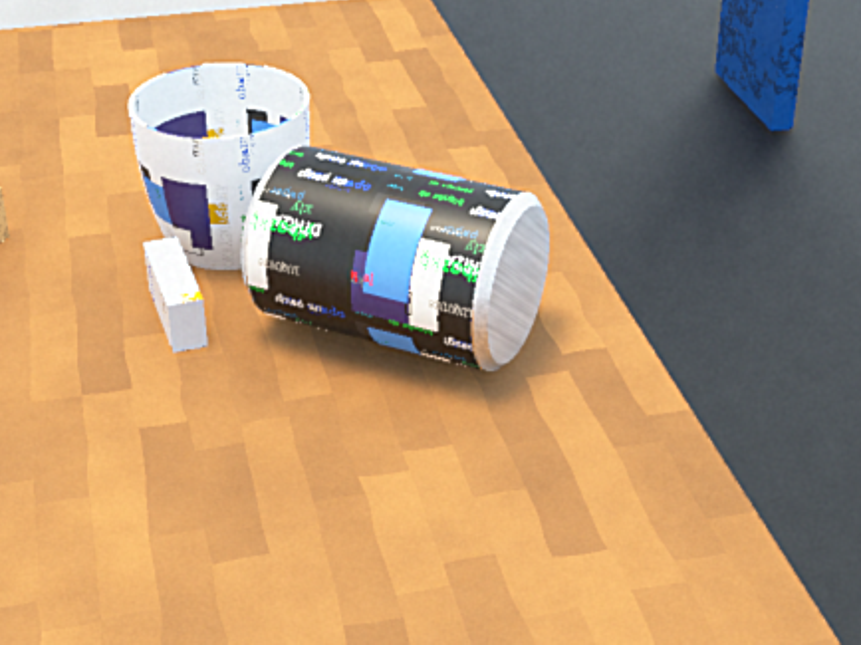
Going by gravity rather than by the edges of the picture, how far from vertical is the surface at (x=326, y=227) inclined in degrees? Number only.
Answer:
41
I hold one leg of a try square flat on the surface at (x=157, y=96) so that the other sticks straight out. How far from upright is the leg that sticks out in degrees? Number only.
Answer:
89
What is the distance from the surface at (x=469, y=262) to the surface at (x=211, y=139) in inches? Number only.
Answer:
5.4
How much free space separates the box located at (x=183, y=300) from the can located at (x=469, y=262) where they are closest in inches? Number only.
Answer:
0.7
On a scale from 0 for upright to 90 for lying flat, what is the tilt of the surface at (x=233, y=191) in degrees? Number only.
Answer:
5
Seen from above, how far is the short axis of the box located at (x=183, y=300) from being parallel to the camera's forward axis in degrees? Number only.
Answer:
71
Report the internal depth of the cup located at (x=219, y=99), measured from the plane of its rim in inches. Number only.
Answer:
2.6
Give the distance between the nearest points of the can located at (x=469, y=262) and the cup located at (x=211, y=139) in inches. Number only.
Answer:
0.5
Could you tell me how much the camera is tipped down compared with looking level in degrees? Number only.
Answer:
33
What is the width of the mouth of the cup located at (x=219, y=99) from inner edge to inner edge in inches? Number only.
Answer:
3.0
